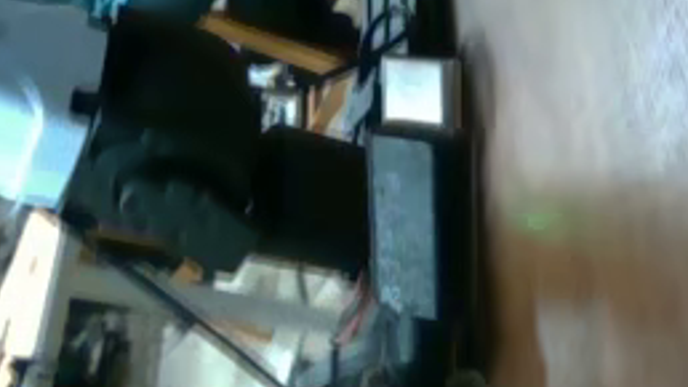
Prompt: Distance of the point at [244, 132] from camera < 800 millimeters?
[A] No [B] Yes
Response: B

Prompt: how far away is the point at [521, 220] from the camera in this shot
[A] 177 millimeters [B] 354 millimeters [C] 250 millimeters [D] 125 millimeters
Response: B

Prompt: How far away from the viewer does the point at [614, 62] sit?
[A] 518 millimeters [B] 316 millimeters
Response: B

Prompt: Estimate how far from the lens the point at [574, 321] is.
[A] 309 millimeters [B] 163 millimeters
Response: A

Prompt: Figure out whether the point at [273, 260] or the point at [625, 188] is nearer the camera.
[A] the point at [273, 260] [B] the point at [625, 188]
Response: B

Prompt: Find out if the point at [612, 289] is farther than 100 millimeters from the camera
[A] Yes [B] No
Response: A

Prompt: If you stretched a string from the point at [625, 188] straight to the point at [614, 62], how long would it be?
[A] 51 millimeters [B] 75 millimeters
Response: A

